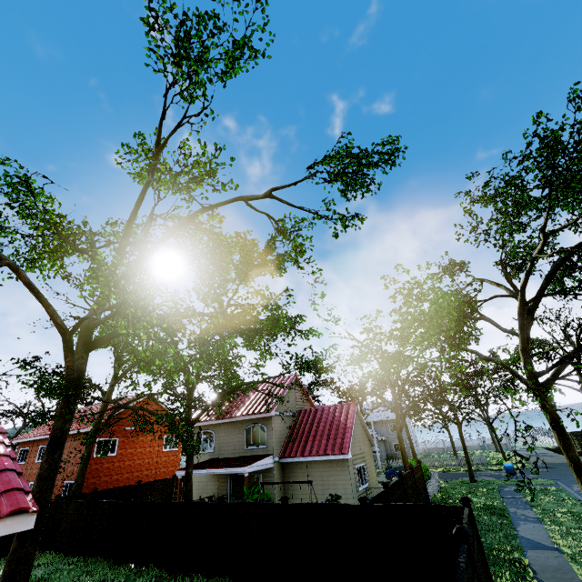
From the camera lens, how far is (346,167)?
61.5 ft

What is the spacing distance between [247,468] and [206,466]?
372cm

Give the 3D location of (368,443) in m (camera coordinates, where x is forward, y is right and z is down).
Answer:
(23.50, 6.28, 12.30)

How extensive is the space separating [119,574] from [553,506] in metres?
22.3

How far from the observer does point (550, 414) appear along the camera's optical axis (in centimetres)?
1034

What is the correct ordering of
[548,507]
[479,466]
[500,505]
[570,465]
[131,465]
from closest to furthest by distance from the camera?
[570,465] → [548,507] → [500,505] → [131,465] → [479,466]

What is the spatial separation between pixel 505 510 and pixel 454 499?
3.48m

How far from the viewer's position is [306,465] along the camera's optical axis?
66.0ft

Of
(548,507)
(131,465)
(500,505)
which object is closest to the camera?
(548,507)

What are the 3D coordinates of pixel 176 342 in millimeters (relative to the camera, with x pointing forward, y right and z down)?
(12578, -4933, 2221)

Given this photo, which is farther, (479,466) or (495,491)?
(479,466)

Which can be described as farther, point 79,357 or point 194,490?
point 194,490

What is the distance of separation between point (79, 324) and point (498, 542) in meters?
20.8

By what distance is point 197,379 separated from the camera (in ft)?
54.4

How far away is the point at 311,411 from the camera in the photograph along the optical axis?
24172 millimetres

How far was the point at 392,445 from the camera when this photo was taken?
4903 centimetres

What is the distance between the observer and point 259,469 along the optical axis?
18812mm

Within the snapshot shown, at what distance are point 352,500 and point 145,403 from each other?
20.6m

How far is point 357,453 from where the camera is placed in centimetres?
2077

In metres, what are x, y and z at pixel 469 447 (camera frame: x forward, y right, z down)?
(52.88, 32.47, 28.50)

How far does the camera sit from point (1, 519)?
14.3 ft

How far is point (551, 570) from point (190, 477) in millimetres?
14619
